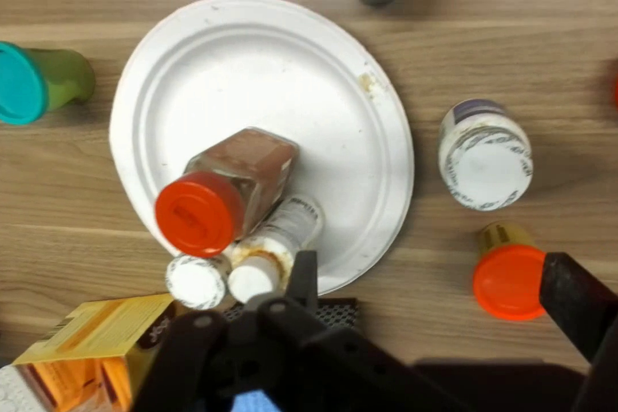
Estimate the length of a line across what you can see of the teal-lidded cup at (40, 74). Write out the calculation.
True span ~ 4.4 cm
Endpoints: (40, 49), (40, 118)
Span in the image = 118 - 49 = 69 px
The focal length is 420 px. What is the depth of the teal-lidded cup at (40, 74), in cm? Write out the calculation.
Depth = focal length * true span / span in the image = 420 * 4.4 / 69 = 26.8 cm
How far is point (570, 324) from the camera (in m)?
0.14
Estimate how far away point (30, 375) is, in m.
0.35
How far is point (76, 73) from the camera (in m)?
0.29
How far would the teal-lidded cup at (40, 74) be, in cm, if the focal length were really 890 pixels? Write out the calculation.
Depth = focal length * true span / span in the image = 890 * 4.4 / 69 = 56.8 cm
